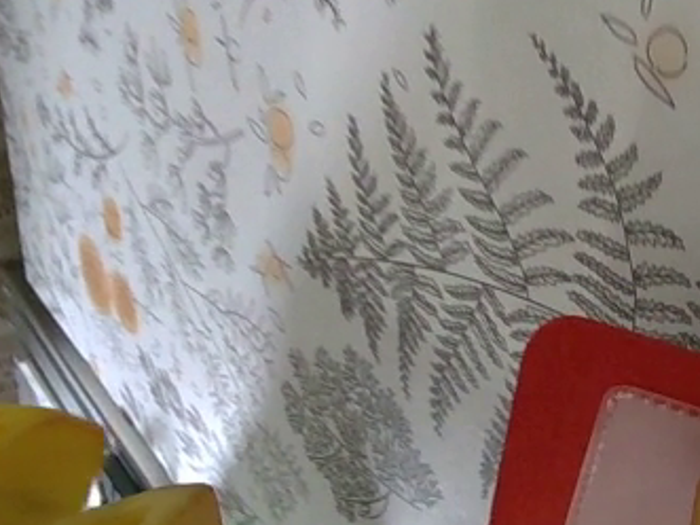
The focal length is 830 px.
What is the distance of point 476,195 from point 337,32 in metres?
0.056

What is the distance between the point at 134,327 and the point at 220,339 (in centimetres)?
9.6

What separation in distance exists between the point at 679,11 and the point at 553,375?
0.057 meters

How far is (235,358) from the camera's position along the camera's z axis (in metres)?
0.292

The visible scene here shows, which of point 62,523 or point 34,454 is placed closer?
point 62,523

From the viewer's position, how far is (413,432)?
20.6 centimetres

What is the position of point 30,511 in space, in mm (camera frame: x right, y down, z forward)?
(-62, 49, 175)

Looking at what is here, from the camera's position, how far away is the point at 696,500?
0.294ft

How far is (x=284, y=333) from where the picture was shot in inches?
10.01

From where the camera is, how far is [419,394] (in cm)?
19.9

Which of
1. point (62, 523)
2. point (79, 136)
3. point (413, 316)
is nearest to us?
point (62, 523)

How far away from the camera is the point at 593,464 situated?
0.337 feet

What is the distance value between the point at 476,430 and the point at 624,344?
9.4 centimetres

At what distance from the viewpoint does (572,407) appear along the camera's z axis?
3.95 inches

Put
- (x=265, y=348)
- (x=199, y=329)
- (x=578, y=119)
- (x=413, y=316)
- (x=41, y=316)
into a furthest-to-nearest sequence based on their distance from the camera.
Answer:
1. (x=41, y=316)
2. (x=199, y=329)
3. (x=265, y=348)
4. (x=413, y=316)
5. (x=578, y=119)

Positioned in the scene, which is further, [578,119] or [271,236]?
[271,236]

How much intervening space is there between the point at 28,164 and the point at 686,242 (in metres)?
0.426

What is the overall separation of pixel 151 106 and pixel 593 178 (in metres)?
0.203

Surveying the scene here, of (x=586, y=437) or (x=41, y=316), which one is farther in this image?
(x=41, y=316)

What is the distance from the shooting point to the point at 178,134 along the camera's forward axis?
286mm

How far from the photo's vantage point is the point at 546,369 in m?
0.100

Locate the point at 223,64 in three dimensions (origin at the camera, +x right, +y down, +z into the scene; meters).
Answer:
(-0.037, -0.058, 0.245)

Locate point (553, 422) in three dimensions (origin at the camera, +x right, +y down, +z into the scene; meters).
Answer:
(0.026, 0.020, 0.103)
